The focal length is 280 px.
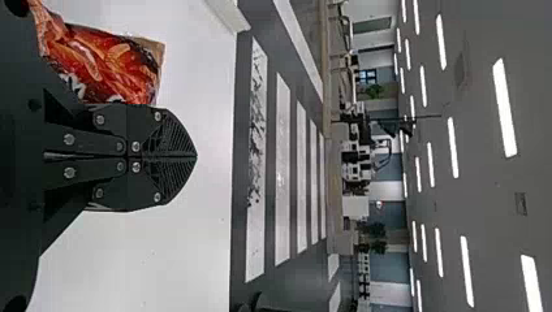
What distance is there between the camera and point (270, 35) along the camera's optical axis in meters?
3.240

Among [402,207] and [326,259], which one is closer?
[326,259]

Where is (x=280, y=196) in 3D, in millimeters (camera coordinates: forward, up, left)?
(3316, -495, -1)

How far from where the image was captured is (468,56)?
475.6cm

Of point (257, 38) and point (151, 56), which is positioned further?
point (257, 38)

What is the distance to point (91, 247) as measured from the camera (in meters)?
0.302

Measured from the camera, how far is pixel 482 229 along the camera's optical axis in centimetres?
447.3

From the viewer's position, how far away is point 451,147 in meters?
5.841

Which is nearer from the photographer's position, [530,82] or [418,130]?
[530,82]

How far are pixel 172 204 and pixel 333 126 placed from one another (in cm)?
655.2

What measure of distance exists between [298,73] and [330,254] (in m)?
4.060

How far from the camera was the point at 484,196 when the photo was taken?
4.299m

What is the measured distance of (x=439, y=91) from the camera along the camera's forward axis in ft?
21.617

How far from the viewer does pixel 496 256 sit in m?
3.966

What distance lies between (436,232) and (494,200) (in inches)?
160.95

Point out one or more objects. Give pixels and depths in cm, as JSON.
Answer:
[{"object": "snack bag", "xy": [103, 61], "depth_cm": 24.7}]

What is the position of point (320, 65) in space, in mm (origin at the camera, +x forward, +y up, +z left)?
(6717, 2124, -961)

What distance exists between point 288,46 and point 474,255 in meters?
4.724
